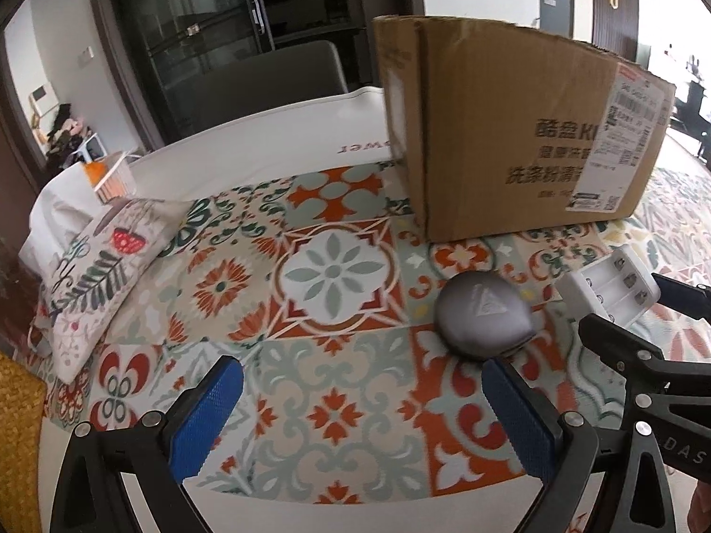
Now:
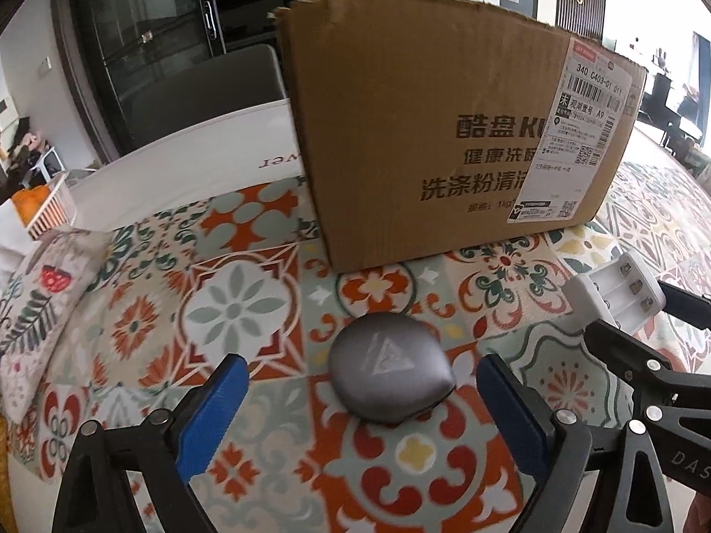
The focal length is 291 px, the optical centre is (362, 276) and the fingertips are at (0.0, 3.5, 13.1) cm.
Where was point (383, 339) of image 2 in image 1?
[483, 289]
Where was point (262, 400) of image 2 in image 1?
[367, 348]
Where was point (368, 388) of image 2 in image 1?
[471, 328]
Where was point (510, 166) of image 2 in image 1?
[571, 162]
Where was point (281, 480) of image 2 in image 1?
[384, 420]
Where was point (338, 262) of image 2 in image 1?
[432, 232]
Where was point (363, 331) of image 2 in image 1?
[466, 283]
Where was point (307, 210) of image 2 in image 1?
[397, 190]
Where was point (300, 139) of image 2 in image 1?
[425, 126]
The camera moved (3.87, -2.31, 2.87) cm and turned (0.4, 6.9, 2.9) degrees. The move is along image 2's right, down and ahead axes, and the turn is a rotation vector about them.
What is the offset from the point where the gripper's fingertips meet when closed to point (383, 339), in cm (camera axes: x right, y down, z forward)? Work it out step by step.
Same point in image 1: (483, 289)
Lens distortion: too large to triangulate
Depth ≈ 12.9 cm
Right of the camera = (x - centre x) * depth / focal length = (383 - 362) * 12.9 / 291 = 0.9 cm
Down from the camera = (y - centre y) * depth / focal length = (339 - 276) * 12.9 / 291 = 2.8 cm
From the fingertips = (right, down, depth) - fingertips = (0.9, 2.8, 12.9) - (0.0, 3.5, 13.1) = (0.9, -0.7, -0.2) cm
Between the fingers? yes
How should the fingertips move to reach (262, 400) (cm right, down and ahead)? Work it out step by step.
Same point in image 1: (367, 348)
Lens distortion: too large to triangulate
Depth ≈ 14.1 cm
Right of the camera ≈ -5.4 cm
Down from the camera ≈ 6.7 cm
From the fingertips = (right, down, depth) - fingertips = (-5.4, 6.7, 14.1) - (0.0, 3.5, 13.1) = (-5.4, 3.2, 1.0) cm
Between the fingers? no
